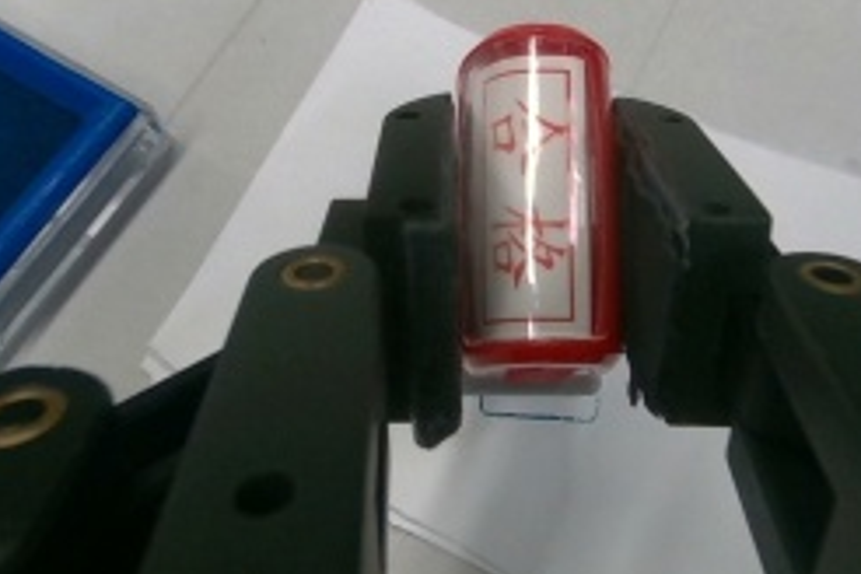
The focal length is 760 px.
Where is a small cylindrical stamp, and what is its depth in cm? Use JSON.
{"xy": [537, 243], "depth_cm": 9.9}
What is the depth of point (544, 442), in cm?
15.1
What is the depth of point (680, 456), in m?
0.151
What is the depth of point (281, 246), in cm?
16.4
